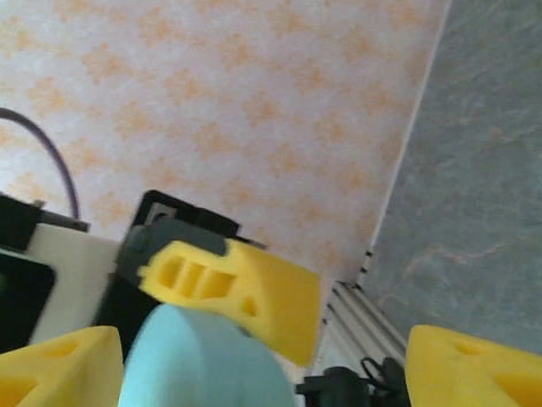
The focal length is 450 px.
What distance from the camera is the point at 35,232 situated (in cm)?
16.3

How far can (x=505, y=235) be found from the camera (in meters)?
0.468

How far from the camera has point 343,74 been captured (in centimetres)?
73.0

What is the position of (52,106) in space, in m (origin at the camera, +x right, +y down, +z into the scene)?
(-0.320, -0.141, 0.644)

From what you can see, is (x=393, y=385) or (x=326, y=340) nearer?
(x=393, y=385)

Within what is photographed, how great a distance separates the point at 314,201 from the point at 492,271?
344 millimetres

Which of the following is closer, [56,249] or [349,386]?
[56,249]

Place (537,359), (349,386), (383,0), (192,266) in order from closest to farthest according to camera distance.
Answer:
(537,359)
(192,266)
(349,386)
(383,0)

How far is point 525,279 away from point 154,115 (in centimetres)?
52.8

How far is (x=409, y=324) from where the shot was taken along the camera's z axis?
1.936ft

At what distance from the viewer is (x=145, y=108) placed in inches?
26.53

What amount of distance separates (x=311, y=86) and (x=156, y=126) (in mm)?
255

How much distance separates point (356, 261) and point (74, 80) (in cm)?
55.1

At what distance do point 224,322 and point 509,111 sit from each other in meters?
0.486

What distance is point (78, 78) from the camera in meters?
0.642

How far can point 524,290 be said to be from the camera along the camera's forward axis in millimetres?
433

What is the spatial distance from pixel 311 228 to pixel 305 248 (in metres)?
0.036

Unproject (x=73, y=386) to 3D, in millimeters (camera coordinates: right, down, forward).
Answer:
(-31, 29, 72)

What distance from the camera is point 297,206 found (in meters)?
0.769

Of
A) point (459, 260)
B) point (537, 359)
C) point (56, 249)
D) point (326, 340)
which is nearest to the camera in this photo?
point (537, 359)

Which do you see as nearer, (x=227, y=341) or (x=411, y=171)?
(x=227, y=341)

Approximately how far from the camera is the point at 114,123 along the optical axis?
26.36 inches

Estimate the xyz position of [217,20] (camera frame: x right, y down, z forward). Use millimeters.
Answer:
(-81, -277, 666)
